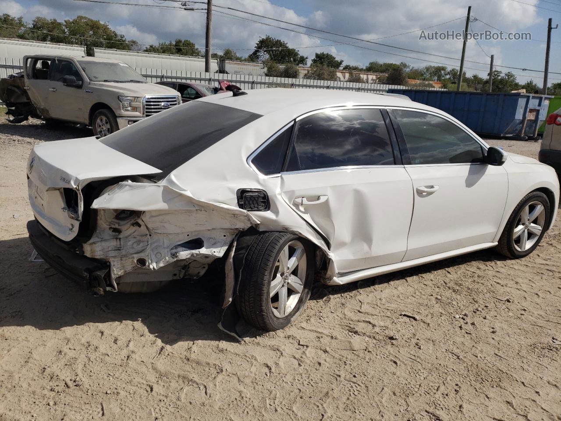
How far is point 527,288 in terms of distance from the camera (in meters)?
4.56

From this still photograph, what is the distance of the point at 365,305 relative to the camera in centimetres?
402

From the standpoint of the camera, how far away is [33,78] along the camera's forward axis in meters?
12.6

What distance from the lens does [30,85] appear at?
12.6m

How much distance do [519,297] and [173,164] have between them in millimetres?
3216

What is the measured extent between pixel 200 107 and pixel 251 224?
139cm

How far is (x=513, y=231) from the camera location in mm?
5000

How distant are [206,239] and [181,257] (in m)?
0.20

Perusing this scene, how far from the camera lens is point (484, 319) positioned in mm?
3928

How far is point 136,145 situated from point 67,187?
2.65 ft

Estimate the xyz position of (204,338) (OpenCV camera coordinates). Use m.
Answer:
(-0.52, 0.88, 3.39)

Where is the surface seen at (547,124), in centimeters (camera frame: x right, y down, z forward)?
(505, -162, 934)

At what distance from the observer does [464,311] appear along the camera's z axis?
4047 mm

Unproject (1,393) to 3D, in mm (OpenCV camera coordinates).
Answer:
(-1542, 1013, 2736)

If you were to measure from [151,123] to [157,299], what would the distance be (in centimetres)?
145

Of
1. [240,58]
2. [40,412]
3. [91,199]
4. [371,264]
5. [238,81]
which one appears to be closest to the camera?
[40,412]

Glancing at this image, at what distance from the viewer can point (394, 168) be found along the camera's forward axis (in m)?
3.94

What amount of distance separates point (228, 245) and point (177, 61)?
32457 mm

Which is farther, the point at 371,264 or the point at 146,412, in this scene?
the point at 371,264

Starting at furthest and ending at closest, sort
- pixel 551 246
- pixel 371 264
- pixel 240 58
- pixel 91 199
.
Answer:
1. pixel 240 58
2. pixel 551 246
3. pixel 371 264
4. pixel 91 199

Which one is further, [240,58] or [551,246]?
[240,58]

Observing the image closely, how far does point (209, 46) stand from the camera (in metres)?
27.5

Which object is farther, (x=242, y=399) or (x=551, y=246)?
(x=551, y=246)
